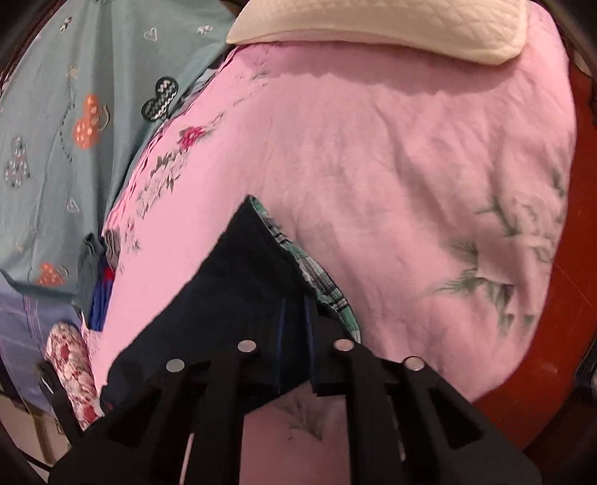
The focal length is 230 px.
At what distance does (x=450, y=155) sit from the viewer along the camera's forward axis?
0.399ft

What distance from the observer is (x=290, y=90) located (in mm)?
280

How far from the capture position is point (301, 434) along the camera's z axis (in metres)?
0.106

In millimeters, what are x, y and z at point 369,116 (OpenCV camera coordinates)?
(70, -121, 185)

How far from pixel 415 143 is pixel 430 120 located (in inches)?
1.25

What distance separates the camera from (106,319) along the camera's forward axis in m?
0.448

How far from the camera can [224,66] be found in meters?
0.483

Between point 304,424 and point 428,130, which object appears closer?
point 304,424

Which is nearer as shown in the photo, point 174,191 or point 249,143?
point 249,143

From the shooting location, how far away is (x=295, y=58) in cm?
32.3

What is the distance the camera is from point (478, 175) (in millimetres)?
102

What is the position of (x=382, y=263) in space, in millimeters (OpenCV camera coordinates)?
(49, 11, 122)

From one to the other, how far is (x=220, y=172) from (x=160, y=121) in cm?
43.5

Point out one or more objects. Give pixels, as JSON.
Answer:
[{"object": "teal patterned sheet", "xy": [75, 111]}, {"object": "cream quilted pillow", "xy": [373, 26]}, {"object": "navy pants", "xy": [243, 283]}]

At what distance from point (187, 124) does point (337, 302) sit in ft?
1.755

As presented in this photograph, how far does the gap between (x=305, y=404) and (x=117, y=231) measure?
66.5cm

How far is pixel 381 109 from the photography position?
0.181m

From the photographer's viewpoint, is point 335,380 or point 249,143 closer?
point 335,380
